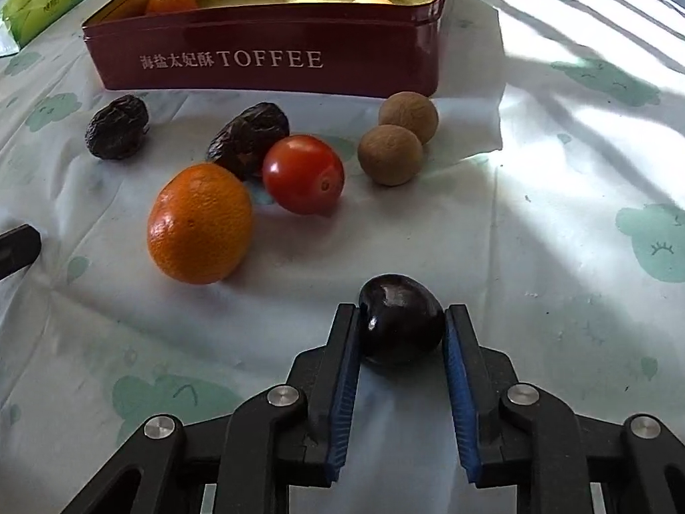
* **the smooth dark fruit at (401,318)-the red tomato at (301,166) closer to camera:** The smooth dark fruit.
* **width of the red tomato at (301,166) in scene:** 1.2 in.
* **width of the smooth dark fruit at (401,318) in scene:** 0.9 in.
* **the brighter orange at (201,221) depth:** 4.6 in.
